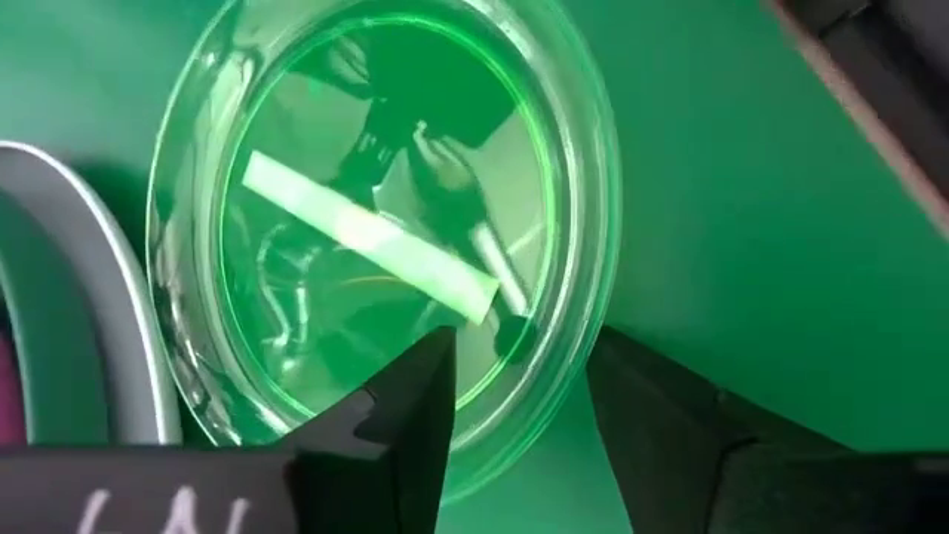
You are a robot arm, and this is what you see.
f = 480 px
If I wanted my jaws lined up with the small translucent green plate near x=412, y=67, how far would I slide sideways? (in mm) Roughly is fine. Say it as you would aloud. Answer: twenty-seven millimetres left
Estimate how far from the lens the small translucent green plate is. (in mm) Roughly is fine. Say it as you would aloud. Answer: one hundred twenty-six millimetres
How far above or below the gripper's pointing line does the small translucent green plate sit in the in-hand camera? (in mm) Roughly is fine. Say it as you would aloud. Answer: sixty-three millimetres up
